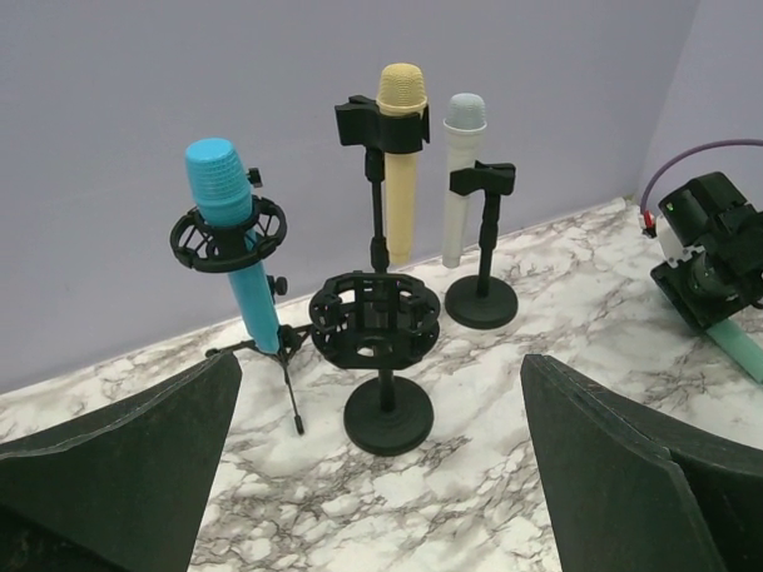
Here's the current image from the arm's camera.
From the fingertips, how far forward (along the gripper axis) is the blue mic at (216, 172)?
9.1 inches.
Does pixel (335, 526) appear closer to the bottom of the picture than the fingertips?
Yes.
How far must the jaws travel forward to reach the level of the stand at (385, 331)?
6.7 inches.
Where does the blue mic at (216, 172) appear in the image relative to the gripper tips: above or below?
Above.
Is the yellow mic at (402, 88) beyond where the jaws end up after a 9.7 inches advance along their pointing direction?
Yes.
